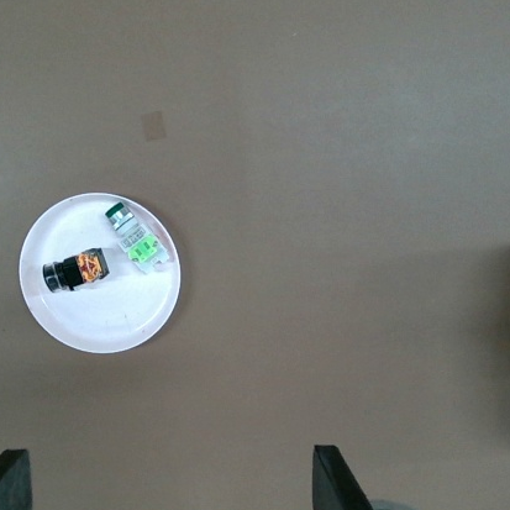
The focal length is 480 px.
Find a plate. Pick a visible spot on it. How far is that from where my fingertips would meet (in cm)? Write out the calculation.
Where the fingertips would meet: at (175, 458), depth ≈ 16.4 cm
Plate: at (109, 315), depth ≈ 56.9 cm
Ahead = object depth − fingertip depth = 56.9 − 16.4 = 40.5 cm
Right of the fingertips ≈ -10.4 cm
Down from the fingertips ≈ -1.7 cm
Total distance = √(ahead² + right² + down²) = √(40.5² + (-10.4)² + (-1.7)²) = 41.8 cm
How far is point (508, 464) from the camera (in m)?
0.586
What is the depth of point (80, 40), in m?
0.523
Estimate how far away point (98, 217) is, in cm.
55.0
